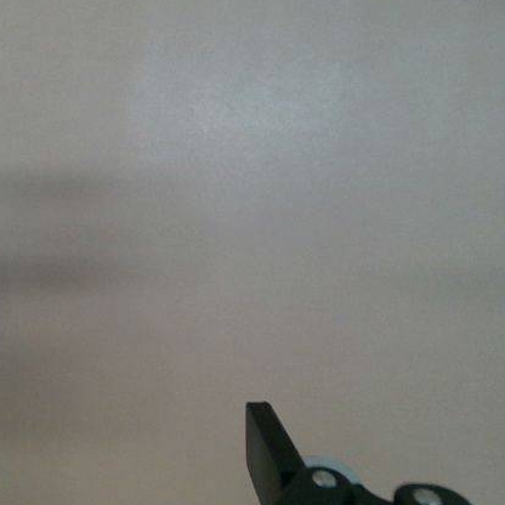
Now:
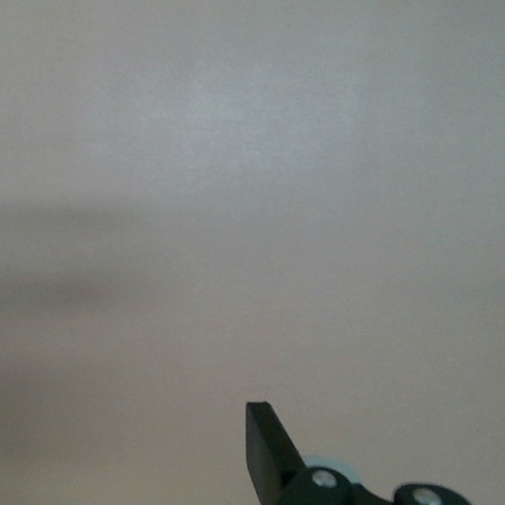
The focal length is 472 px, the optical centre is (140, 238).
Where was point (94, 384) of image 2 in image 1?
[140, 414]
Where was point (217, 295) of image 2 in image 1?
[280, 322]
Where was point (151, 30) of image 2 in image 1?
[217, 26]
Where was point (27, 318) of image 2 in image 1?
[69, 343]
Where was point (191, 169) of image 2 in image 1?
[256, 183]
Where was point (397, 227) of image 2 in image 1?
[484, 251]
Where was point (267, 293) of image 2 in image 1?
[335, 320]
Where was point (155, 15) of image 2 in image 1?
[223, 8]
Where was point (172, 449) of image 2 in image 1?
[223, 484]
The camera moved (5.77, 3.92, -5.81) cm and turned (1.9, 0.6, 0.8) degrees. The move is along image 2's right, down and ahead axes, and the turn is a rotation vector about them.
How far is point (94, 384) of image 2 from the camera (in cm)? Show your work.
Same point in image 1: (140, 414)
Lens distortion: small
Corrected for the turn = (140, 414) rotated by (-1.9, -0.6, -0.8) degrees = (138, 432)
Shift in y = 432 - 384 = 48 px
Pixels from centre = 432 - 238 = 194 px
Depth = (focal length * move down - pixels from centre * move ahead) / shift = (472 * 3.92 - 194 * (-5.81)) / 48 = (1850.24 - (-1127.14)) / 48 = 2977.38 / 48 = 62.0 cm
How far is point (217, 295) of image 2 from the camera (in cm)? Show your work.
Same point in image 1: (280, 322)
Lens distortion: small
Corrected for the turn = (280, 322) rotated by (-1.9, -0.6, -0.8) degrees = (277, 336)
Shift in x = 277 - 217 = 60 px
Pixels from centre = 277 - 140 = 137 px
Depth = (focal length * move right - pixels from centre * move ahead) / shift = (472 * 5.77 - 137 * (-5.81)) / 60 = (2723.44 - (-795.97)) / 60 = 3519.41 / 60 = 58.7 cm
